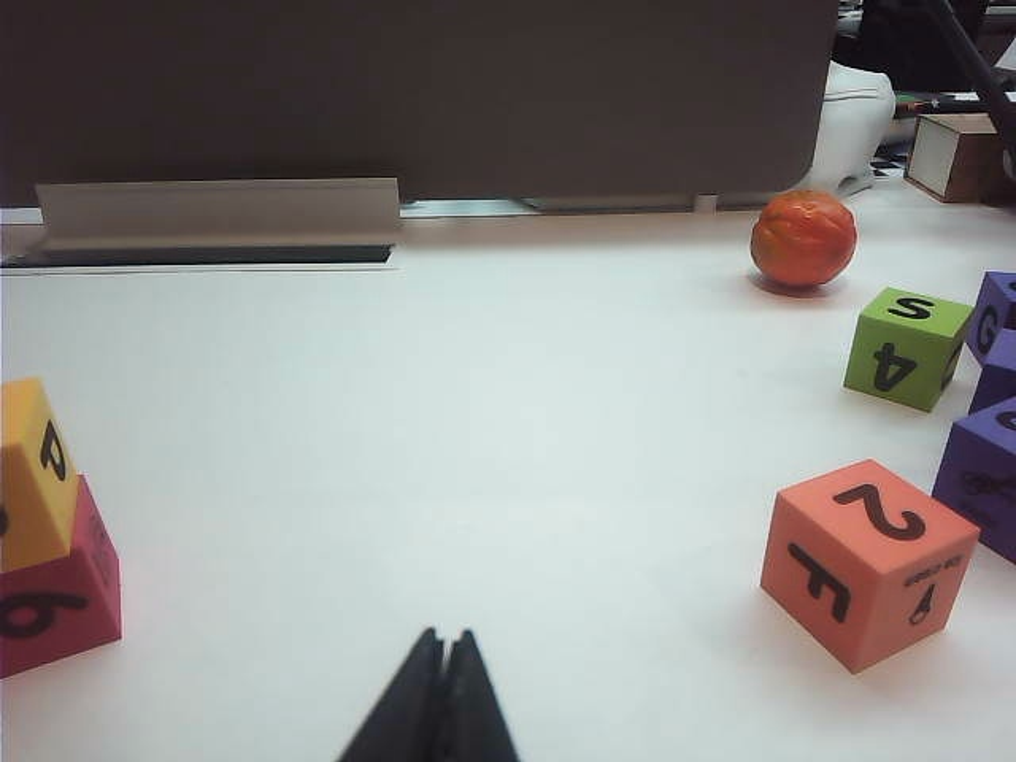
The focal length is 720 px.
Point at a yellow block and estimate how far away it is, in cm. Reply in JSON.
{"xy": [40, 477], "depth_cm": 25.1}
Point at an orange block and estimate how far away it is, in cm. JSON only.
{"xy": [865, 554], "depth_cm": 25.2}
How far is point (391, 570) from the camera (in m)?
0.323
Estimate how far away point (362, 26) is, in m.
0.672
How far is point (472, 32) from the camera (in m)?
0.674
